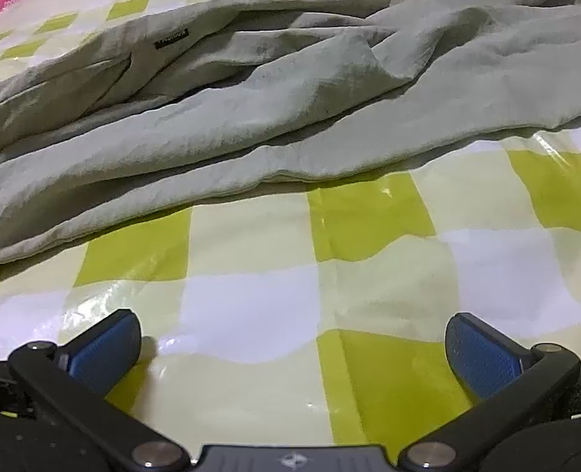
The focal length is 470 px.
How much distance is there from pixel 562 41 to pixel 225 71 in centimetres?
27.0

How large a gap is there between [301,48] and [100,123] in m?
0.156

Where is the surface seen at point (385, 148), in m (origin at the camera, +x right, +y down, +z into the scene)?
(0.048, -0.044, 0.234)

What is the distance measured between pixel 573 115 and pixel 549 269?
0.124 meters

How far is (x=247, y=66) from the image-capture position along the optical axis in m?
0.309

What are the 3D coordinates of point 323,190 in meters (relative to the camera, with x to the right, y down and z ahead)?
(0.015, -0.021, 0.220)

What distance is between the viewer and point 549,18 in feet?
1.123

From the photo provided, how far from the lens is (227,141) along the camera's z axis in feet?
0.759

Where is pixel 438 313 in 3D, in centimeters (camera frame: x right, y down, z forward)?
(5.3, 2.8, 16.3)

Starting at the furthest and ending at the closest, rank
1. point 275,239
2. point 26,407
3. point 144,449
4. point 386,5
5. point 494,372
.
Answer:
point 386,5 > point 275,239 > point 494,372 > point 26,407 > point 144,449

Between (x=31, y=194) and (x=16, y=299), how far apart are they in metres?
0.052

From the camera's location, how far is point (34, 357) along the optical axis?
0.292 feet

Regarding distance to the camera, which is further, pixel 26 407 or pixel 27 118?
pixel 27 118

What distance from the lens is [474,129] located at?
23.9cm

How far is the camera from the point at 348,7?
37.8 centimetres

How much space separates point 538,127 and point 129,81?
10.03 inches

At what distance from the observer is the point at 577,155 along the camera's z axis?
215 mm

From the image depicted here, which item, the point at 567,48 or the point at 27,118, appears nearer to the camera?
the point at 27,118

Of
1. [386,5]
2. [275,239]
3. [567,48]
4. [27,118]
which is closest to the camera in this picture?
[275,239]

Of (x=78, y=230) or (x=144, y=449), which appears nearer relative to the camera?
(x=144, y=449)

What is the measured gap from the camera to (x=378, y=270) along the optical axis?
0.595 ft

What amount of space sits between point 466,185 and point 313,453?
0.176 metres

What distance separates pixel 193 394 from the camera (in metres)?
0.149
